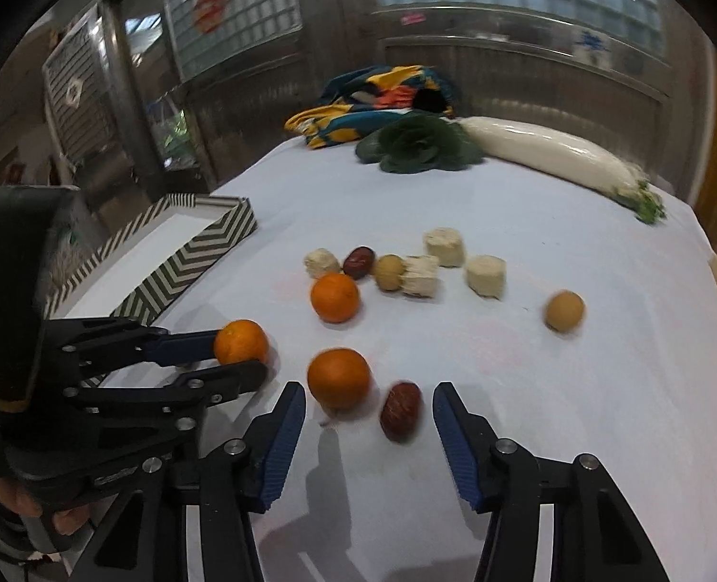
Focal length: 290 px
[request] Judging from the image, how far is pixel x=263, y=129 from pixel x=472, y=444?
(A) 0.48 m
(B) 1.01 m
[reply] B
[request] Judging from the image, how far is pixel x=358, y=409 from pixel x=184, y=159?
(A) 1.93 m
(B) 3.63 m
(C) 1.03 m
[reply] A
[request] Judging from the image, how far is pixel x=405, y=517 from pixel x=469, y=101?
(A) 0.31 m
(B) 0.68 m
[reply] B
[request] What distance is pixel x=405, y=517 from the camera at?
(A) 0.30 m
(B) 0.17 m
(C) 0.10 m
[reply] C
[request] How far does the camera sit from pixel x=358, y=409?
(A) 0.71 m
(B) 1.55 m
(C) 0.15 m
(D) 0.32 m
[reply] C
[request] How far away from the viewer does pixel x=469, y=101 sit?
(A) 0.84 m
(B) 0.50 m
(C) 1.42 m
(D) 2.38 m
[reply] B
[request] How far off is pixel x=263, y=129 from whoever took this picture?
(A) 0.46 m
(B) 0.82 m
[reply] B
